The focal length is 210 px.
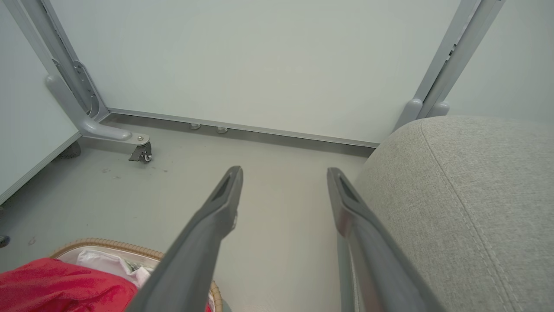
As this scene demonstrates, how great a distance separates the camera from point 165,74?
592 millimetres

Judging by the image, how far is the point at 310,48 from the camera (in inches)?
19.37

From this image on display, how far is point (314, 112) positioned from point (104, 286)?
0.56m

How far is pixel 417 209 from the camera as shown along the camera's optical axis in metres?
0.23

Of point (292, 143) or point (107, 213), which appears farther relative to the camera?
point (292, 143)

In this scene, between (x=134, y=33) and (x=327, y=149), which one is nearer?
(x=134, y=33)

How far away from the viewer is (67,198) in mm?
544

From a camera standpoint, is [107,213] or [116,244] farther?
[107,213]

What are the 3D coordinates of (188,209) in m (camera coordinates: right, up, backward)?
(-0.223, -0.140, -0.541)

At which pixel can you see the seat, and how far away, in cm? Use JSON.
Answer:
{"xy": [467, 195], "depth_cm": 19.9}

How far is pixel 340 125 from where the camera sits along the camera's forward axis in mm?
620

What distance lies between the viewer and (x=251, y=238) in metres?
0.49

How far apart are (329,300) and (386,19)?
582 mm

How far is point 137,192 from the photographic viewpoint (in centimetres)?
57.1

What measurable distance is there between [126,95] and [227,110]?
0.33m

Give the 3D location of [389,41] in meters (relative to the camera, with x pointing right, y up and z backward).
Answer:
(0.250, 0.248, -0.458)

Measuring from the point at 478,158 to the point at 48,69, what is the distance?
0.86 metres

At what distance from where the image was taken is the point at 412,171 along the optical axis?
0.841 ft
